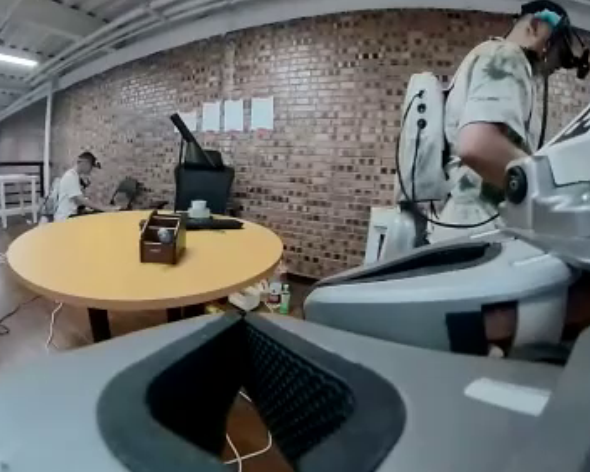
Question: how far is the point at 403,0 from the box at 163,238 in real life
Answer in meters. Number only.
Answer: 2.50

Question: How far does the camera sit from the point at 403,0? Answer in meters. Number only.
Answer: 1.54

Question: Work out which of the box at 163,238 and the point at 329,149 is closer to the camera.
Answer: box at 163,238

